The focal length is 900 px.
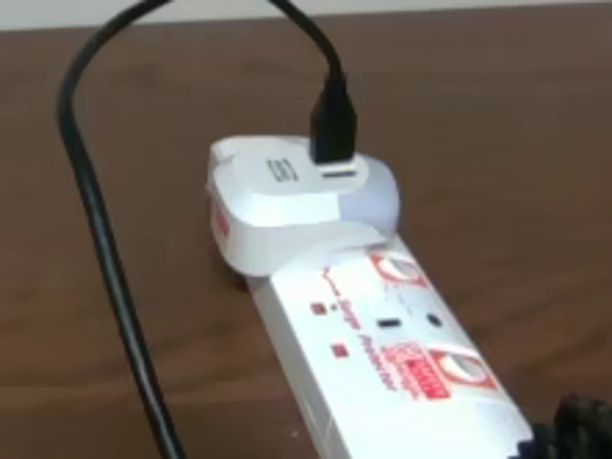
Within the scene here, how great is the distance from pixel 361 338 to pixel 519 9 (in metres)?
0.420

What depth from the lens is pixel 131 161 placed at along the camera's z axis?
0.457 m

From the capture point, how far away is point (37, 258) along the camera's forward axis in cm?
38.2

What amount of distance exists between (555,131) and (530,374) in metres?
0.205

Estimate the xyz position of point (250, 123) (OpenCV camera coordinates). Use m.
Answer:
(-0.031, -0.059, 0.502)

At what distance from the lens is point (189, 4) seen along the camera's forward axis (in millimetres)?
606

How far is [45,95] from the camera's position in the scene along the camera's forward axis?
50.6 centimetres

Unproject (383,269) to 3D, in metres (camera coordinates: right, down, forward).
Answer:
(0.027, 0.015, 0.361)

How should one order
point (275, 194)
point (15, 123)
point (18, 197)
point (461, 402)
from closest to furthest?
point (461, 402) < point (275, 194) < point (18, 197) < point (15, 123)

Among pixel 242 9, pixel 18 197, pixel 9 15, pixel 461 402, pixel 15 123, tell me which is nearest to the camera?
pixel 461 402

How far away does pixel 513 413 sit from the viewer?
1.050 ft

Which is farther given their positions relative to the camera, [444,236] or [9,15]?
[9,15]

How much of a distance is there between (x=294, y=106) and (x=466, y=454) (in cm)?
26.9

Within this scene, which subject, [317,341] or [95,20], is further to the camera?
[95,20]

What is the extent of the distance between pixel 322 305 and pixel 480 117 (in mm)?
232

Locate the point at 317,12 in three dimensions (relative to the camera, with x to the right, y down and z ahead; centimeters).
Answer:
(0.6, -15.0, 63.3)

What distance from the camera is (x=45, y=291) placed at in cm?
36.5

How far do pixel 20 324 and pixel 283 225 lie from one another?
11.0 centimetres

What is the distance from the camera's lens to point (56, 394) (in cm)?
32.0

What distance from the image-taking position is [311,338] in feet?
1.087

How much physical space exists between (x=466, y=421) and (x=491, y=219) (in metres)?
0.162

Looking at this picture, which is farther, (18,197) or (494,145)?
(494,145)

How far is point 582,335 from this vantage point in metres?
0.390
